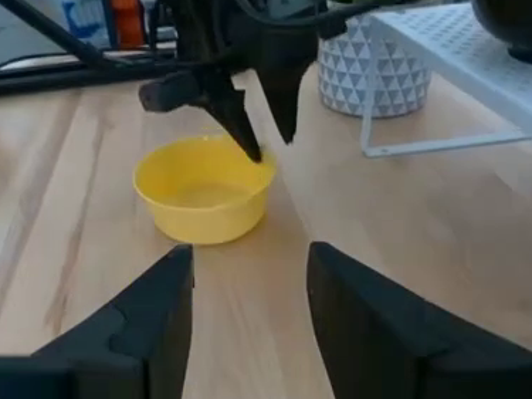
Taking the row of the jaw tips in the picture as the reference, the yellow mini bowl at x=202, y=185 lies above it.
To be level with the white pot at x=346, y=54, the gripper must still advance 0.425m.
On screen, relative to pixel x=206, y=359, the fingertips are higher.
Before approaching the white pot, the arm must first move 0.145m to the right and 0.011m up.
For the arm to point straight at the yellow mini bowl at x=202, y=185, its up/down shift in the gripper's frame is 0.099m down.
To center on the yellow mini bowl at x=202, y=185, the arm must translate left.
